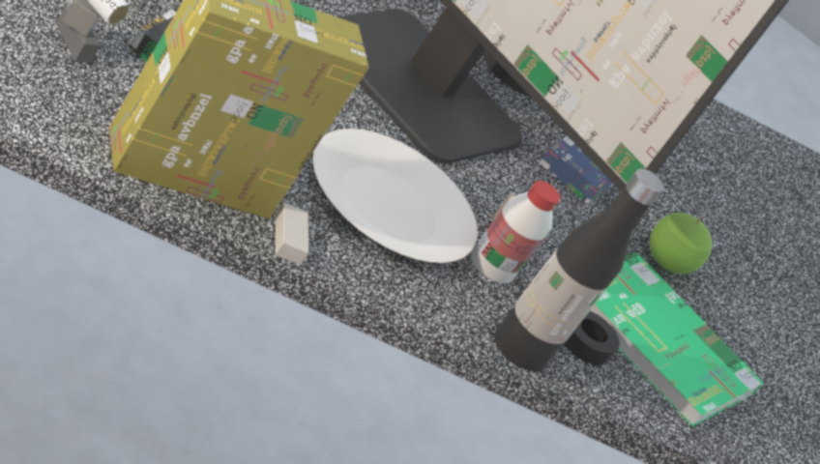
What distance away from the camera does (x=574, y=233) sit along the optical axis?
85.89 inches

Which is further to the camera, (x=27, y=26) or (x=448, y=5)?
(x=448, y=5)

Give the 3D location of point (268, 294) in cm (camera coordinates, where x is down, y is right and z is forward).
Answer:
(9.1, -20.7, 341.4)

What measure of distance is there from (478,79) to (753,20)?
1.425 feet

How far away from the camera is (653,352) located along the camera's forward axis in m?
2.349

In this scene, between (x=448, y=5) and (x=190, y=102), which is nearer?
(x=190, y=102)

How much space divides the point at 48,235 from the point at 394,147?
999 mm

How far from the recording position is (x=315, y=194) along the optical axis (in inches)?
89.63

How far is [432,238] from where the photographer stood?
2.317 meters

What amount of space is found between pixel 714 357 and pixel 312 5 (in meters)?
0.580

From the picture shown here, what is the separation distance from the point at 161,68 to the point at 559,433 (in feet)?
5.157

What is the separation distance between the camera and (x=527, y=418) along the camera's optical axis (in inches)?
138.65

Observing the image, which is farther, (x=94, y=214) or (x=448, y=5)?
(x=94, y=214)

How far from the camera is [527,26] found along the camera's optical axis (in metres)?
2.424

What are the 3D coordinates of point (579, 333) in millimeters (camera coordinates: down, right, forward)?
(101, 167, 2301)

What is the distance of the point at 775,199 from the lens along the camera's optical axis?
9.081ft

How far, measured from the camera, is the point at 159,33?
2293 millimetres
